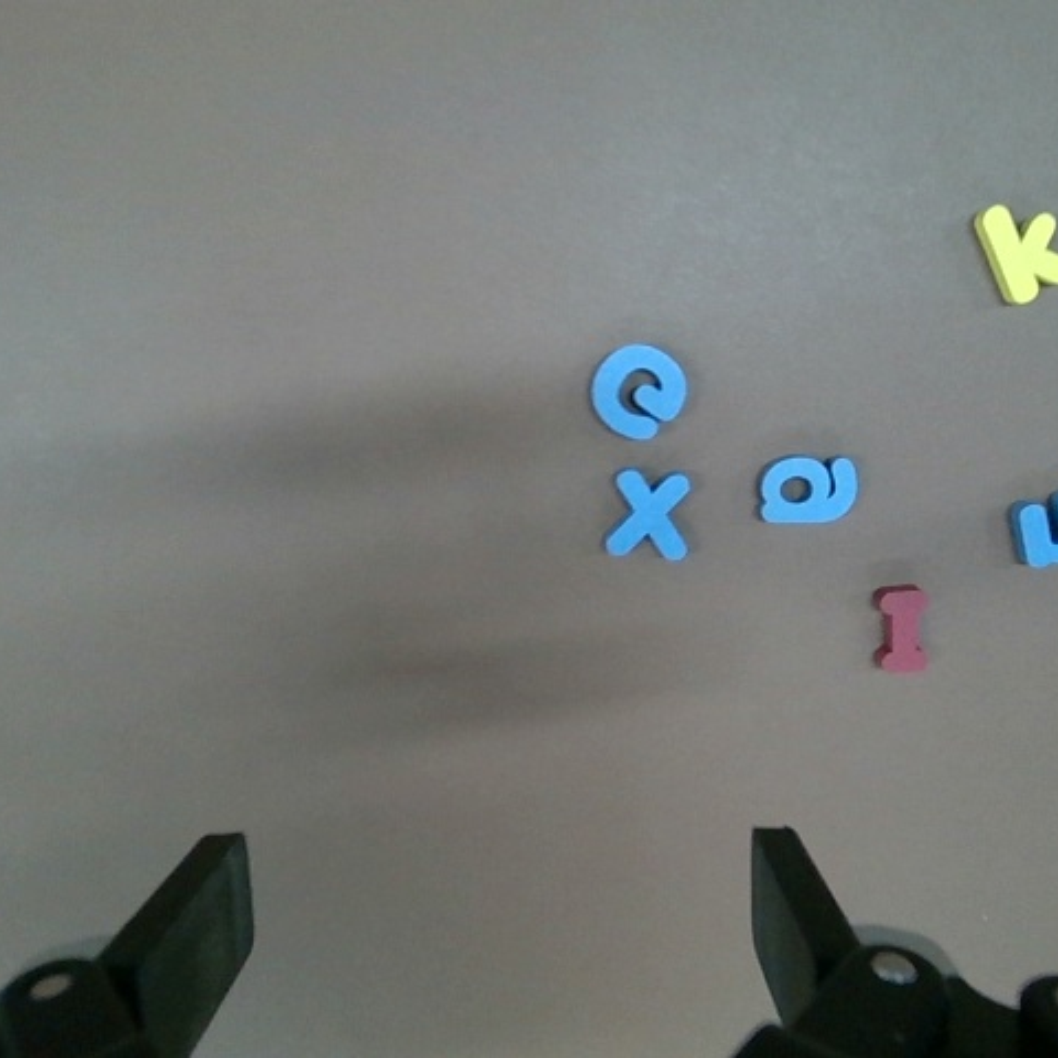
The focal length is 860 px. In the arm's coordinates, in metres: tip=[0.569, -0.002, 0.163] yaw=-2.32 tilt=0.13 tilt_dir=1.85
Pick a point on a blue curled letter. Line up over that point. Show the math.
Blue curled letter: pixel (657, 397)
Going straight down, the gripper lands at: (553, 593)
Offset right in the image: about 0.038 m
Offset up in the image: about 0.074 m
Image right, in the arm's axes = (cos(yaw), sin(yaw)) = (cos(-2.32), sin(-2.32)) = (-0.681, -0.732)
Image up, in the arm's axes = (-sin(yaw), cos(yaw)) = (0.732, -0.681)
Move = offset right * image right + offset up * image up = 0.038 * (-0.681, -0.732) + 0.074 * (0.732, -0.681) = (0.028, -0.078) m
Target = tip + move = (0.569, -0.002) + (0.028, -0.078) = (0.597, -0.080) m
Length of the move = sqrt(0.028^2 + (-0.078)^2) = 0.083 m
Lined up before moving (within 0.02 m)? 0.083 >= 0.02, so no
